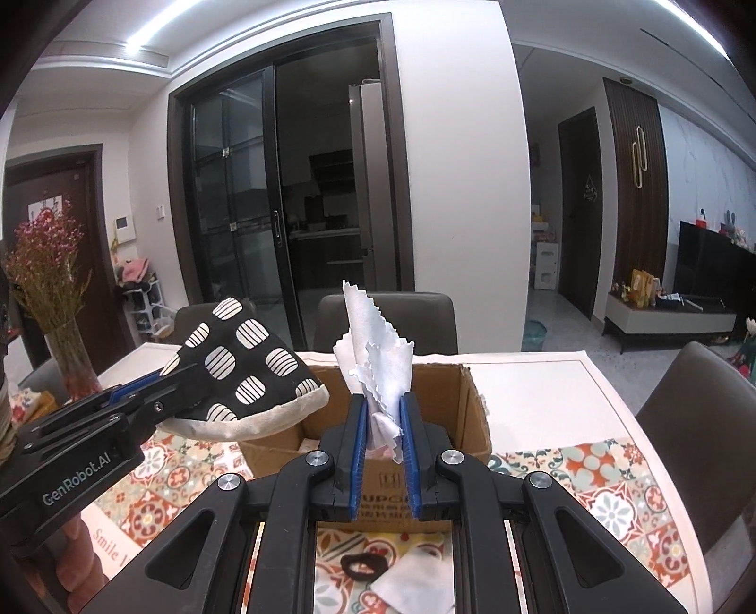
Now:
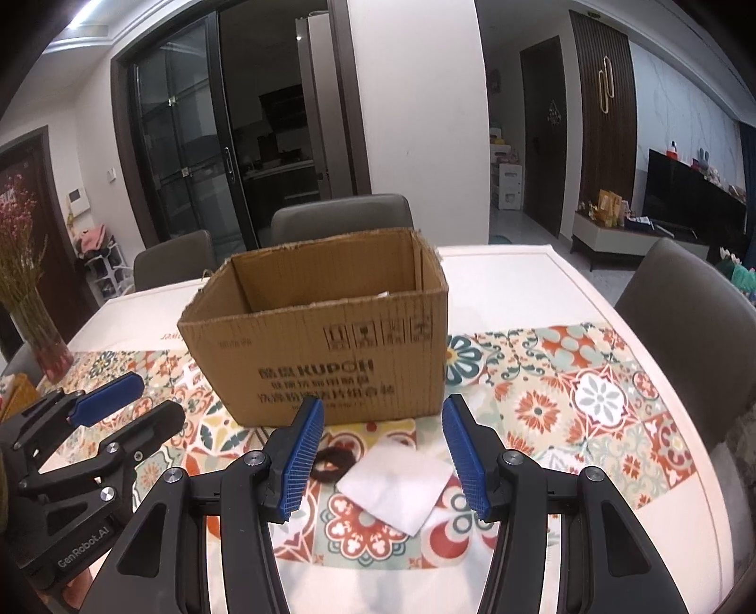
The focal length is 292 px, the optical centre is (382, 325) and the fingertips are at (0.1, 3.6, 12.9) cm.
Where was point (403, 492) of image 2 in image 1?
[426, 597]
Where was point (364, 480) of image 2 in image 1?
[393, 584]
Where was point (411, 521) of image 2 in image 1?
out of view
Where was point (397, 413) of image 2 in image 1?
[429, 529]
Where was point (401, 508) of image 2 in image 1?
[423, 608]
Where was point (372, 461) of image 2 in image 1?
[402, 568]
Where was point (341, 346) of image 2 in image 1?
[392, 486]
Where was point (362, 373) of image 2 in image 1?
[405, 503]
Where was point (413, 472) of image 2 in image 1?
[437, 580]
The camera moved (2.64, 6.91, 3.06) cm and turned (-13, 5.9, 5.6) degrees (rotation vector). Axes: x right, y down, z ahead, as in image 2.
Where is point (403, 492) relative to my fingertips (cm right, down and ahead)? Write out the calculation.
Same point in image 1: (426, 597)
Lens distortion: too large to triangulate
Estimated depth ≈ 22.3 cm
Right of the camera ≈ 1.8 cm
Down from the camera ≈ 14.5 cm
From the fingertips = (right, down, depth) − fingertips = (1.8, 14.5, 22.3) − (0.1, 3.6, 12.9) = (1.7, 10.9, 9.4) cm
Would the fingertips close on that exact spot? no
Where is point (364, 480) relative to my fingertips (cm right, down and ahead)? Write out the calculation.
Same point in image 1: (393, 584)
Lens distortion: too large to triangulate
Estimated depth ≈ 22.8 cm
Right of the camera ≈ -1.6 cm
Down from the camera ≈ 13.5 cm
From the fingertips = (right, down, depth) − fingertips = (-1.6, 13.5, 22.8) − (0.1, 3.6, 12.9) = (-1.7, 9.9, 9.9) cm
Would the fingertips close on that exact spot? no
